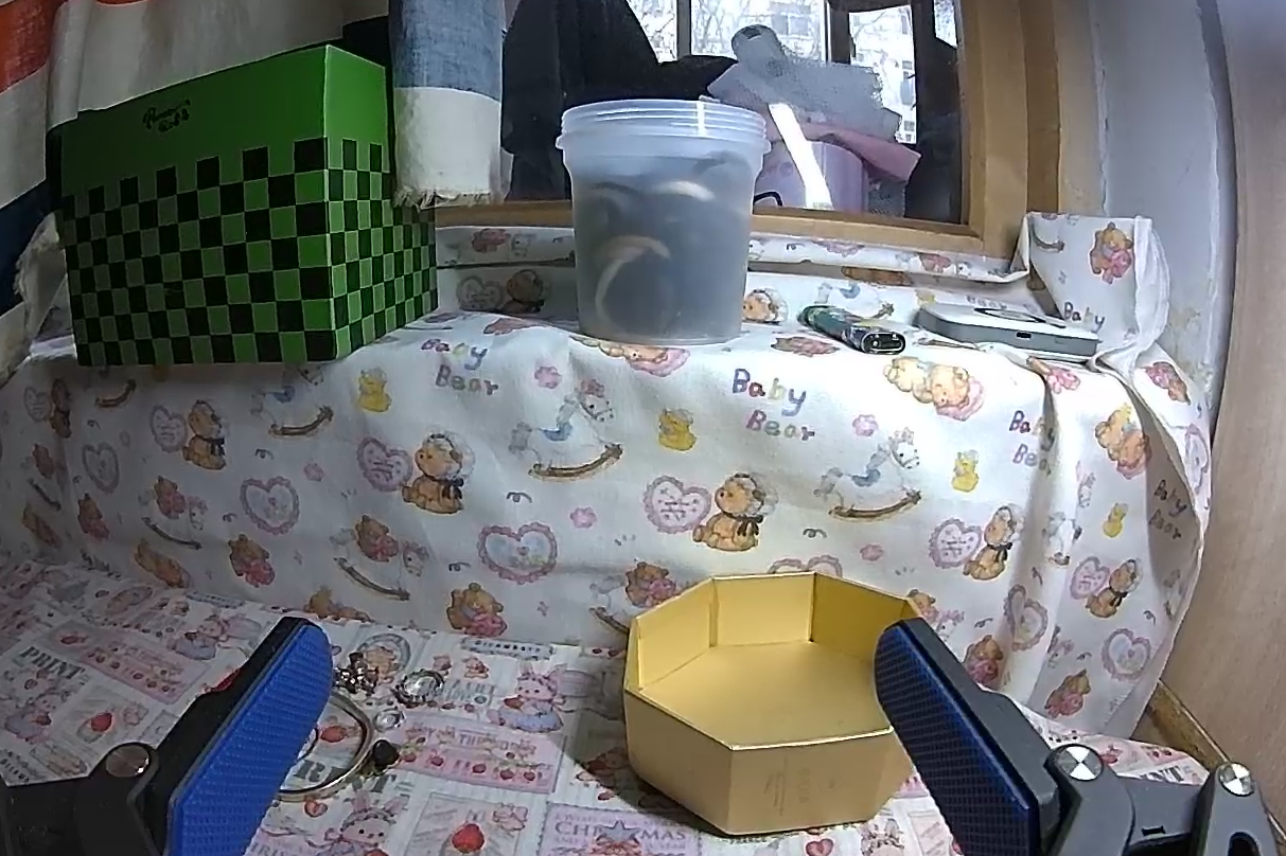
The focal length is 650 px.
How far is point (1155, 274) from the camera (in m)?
0.245
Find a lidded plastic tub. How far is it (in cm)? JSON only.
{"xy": [659, 216], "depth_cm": 26.0}
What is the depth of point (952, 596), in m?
0.276
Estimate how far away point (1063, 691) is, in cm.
29.1
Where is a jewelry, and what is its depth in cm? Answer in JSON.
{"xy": [388, 717], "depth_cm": 24.5}
